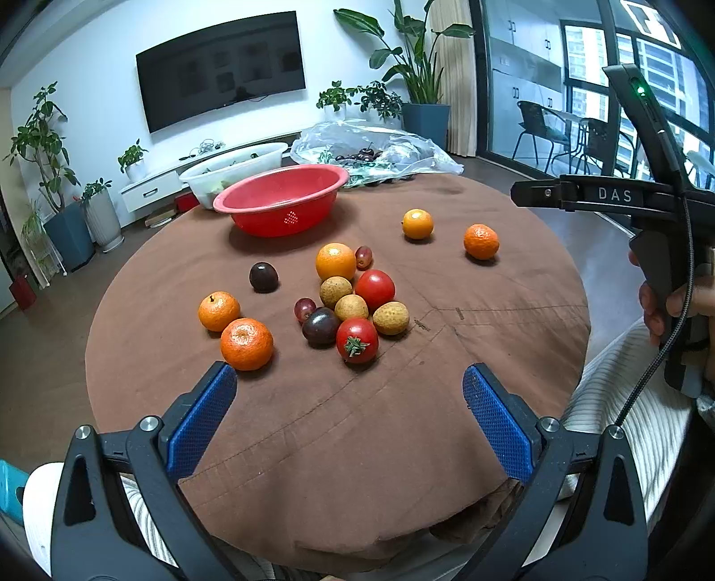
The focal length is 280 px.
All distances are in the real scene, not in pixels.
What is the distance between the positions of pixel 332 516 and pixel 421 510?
48 millimetres

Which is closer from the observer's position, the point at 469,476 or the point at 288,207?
the point at 469,476

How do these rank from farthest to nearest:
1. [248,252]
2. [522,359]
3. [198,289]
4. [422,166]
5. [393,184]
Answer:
[393,184]
[422,166]
[248,252]
[198,289]
[522,359]

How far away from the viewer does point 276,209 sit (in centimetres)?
30.5

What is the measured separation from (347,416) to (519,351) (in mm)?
136

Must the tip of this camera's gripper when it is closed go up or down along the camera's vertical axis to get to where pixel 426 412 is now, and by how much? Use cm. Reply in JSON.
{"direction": "down", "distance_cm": 4.4}

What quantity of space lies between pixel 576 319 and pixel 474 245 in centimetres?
13.1

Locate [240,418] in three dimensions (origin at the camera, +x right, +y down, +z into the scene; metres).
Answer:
(-0.074, 0.089, 0.163)

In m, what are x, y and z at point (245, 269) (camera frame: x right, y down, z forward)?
(-0.121, -0.020, 0.307)

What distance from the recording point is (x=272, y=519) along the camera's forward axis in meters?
0.11

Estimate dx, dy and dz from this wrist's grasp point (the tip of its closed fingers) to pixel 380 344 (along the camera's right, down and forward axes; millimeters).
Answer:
(24, 9, 72)

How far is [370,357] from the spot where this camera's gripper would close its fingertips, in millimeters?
55

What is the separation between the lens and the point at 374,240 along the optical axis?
1.073 ft

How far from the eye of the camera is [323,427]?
0.16 m

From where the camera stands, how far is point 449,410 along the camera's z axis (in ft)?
0.51

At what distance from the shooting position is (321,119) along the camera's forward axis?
207.3 cm

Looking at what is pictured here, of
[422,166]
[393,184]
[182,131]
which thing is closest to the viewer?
[422,166]

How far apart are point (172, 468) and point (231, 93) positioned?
2.44 m

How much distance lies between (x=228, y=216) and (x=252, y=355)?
1.156ft

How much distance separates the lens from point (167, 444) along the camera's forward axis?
0.06 m

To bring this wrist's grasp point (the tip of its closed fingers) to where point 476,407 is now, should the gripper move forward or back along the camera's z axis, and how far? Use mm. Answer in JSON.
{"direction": "back", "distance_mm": 37}

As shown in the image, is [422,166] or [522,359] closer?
[522,359]

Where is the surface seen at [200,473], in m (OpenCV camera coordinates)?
(-0.096, 0.120, 0.129)

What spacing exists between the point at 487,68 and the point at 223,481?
3186mm

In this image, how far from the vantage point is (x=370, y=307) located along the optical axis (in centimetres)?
22.5

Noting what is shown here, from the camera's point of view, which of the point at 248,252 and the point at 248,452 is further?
the point at 248,252

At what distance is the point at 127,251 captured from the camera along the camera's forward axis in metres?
1.57
